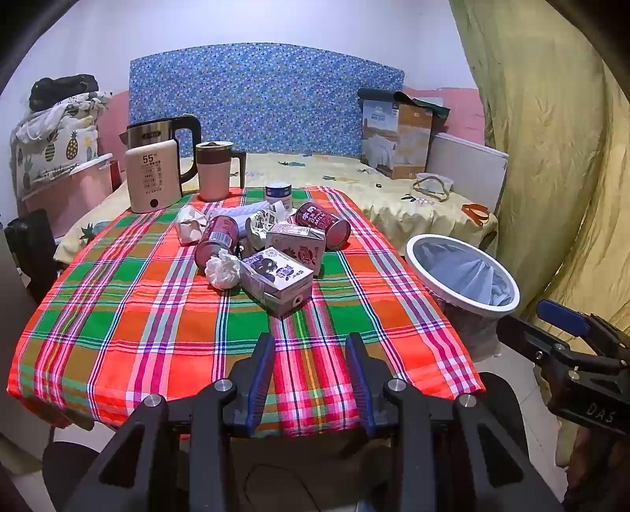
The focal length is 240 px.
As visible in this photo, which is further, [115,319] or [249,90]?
[249,90]

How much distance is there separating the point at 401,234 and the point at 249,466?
89.9cm

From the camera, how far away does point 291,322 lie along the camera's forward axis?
24.5cm

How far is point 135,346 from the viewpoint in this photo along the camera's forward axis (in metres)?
0.187

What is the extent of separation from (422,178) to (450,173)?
0.814 ft

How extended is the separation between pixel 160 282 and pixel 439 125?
5.817ft

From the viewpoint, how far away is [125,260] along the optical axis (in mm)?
295

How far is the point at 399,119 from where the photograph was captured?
1.120m

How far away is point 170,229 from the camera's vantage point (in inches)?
15.29

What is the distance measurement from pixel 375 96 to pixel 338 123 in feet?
1.181

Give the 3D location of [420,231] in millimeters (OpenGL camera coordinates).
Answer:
(424, 175, -875)

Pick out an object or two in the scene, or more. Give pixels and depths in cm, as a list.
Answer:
- plaid table (157, 315): 22.5 cm
- crumpled tissue (223, 271): 25.3 cm

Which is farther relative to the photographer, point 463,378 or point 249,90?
point 249,90

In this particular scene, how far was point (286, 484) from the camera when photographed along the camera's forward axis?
43.2 centimetres

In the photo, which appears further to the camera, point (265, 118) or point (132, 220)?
point (265, 118)

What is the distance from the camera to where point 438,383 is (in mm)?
192

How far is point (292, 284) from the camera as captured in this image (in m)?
0.239

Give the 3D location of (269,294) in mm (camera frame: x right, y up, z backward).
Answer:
(-43, -18, -241)
